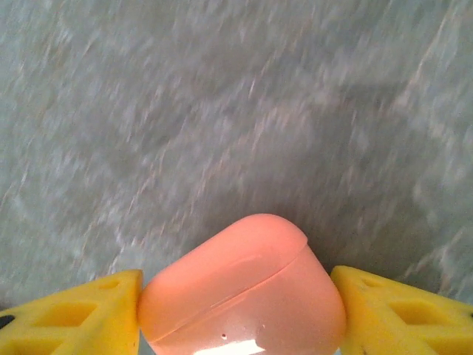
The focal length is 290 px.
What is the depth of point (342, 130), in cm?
8.3
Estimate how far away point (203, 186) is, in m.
0.103
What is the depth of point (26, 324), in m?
0.061
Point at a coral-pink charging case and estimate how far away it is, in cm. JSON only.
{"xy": [250, 292], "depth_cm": 7.6}
